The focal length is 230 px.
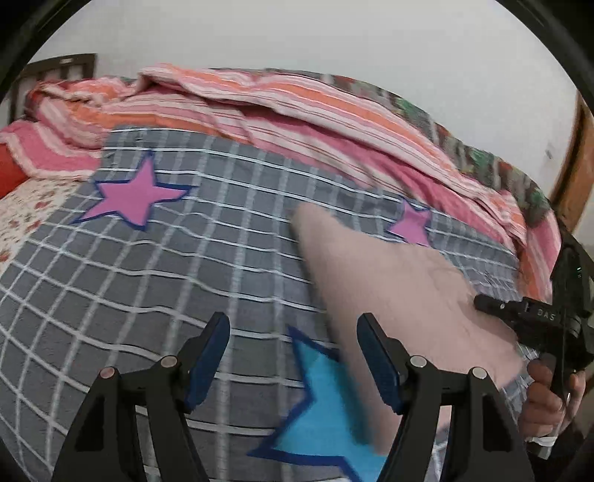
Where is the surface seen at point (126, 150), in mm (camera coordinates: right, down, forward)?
(-282, -181, 276)

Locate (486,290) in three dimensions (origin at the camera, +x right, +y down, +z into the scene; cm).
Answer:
(40.3, 6.8, 34.6)

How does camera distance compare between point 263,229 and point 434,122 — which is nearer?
point 263,229

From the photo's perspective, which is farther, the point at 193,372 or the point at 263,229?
the point at 263,229

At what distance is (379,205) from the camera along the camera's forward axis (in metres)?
0.365

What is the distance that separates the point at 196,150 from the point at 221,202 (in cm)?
9.6

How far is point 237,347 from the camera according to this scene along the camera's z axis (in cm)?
15.8

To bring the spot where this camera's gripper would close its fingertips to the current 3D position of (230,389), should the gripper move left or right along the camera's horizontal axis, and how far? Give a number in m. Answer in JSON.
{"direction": "left", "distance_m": 0.042}

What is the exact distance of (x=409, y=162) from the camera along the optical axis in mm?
358

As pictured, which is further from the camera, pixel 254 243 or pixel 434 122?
pixel 434 122

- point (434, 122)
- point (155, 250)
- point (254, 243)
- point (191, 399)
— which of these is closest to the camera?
point (191, 399)

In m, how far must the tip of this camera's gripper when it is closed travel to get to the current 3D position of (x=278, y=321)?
0.064

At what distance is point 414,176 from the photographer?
370 mm

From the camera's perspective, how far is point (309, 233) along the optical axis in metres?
0.281

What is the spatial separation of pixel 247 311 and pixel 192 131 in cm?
31.2

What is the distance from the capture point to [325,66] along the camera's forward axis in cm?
43.3

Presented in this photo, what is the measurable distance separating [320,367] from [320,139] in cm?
33.6

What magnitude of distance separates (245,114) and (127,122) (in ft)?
0.759

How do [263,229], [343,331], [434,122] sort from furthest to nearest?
[434,122]
[263,229]
[343,331]

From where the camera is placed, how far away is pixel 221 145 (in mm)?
303

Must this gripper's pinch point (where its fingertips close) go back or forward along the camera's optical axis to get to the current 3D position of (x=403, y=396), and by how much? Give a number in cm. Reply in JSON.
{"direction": "back", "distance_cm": 6.9}

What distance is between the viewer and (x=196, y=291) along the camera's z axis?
181mm

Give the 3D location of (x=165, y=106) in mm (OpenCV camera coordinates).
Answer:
(-232, -272, 296)

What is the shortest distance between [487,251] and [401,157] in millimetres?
323

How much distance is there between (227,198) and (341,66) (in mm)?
483

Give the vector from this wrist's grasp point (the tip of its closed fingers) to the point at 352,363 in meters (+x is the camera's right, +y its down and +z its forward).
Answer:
(0.045, 0.045, 0.025)

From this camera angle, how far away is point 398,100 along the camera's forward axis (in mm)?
433
